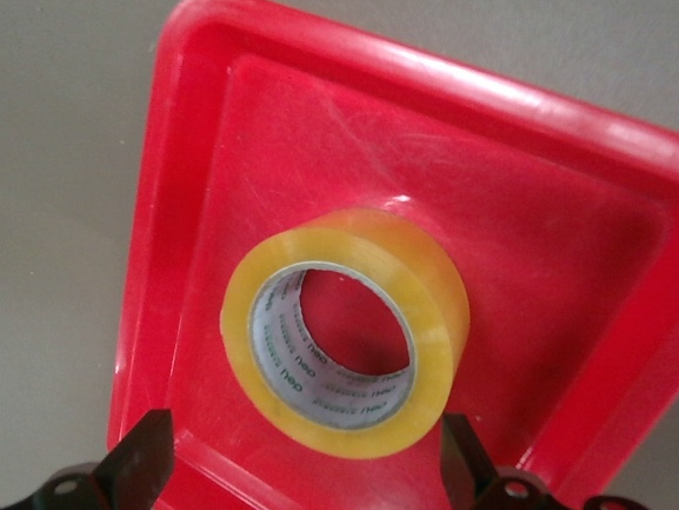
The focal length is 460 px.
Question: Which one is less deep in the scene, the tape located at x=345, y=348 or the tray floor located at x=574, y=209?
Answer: tray floor

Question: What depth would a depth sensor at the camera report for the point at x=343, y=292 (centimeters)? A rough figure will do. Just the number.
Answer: 25

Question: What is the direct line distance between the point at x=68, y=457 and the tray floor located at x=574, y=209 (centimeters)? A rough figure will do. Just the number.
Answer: 45

